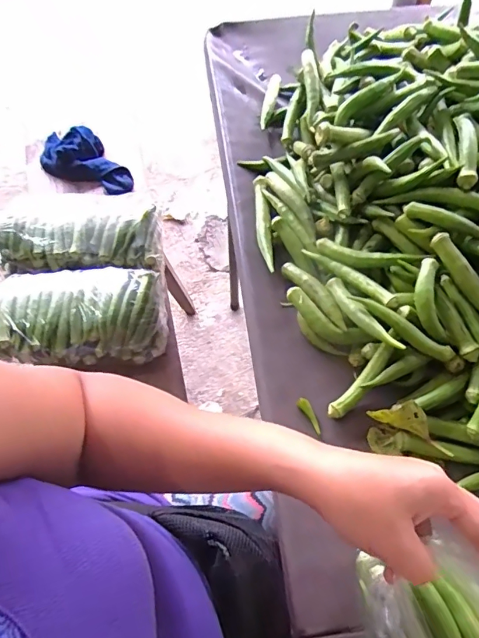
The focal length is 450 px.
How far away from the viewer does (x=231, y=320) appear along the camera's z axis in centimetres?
134.0

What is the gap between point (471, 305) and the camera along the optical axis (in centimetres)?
45.4

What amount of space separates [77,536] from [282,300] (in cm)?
33.5

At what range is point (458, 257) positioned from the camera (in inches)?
17.55

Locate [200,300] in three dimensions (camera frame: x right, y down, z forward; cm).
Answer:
(-11.8, -5.6, 137.2)

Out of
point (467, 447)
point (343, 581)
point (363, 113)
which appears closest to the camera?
point (343, 581)

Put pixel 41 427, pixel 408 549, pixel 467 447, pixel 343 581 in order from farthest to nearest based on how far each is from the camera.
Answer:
pixel 467 447 → pixel 343 581 → pixel 41 427 → pixel 408 549

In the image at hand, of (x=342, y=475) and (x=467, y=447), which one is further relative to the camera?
(x=467, y=447)

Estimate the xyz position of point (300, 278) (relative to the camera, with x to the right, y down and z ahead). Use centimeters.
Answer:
(6.9, -4.6, 51.3)

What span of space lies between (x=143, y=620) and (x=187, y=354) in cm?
103.1

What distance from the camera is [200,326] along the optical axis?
133.7 cm

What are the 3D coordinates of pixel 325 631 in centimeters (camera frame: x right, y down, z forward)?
(7.1, 26.1, 36.5)

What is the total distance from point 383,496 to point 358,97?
44.7 centimetres

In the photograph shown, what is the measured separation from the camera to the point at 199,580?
0.414 m

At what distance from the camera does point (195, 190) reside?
5.106 ft

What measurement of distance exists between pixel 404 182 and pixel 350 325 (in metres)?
0.161

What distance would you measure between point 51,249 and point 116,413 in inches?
20.38

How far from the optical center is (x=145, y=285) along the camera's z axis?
2.423 feet

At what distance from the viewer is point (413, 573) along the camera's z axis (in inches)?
10.71

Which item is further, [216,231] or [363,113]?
[216,231]

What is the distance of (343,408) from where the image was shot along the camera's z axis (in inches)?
17.73

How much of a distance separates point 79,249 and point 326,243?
0.456 metres

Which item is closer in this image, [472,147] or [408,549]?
[408,549]
